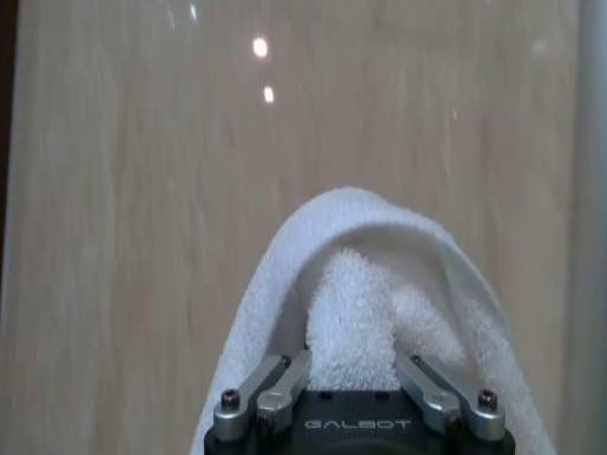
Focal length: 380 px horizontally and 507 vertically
Tell me the distance between the camera and the spot at x=436, y=86. (in inches) Round it.

about 13 inches

Tell me the distance between the camera and the spot at x=117, y=72. (in inches) Round it.

about 13 inches

Tell me the distance between the camera and the spot at x=413, y=76. (in inches) Round it.

about 13 inches

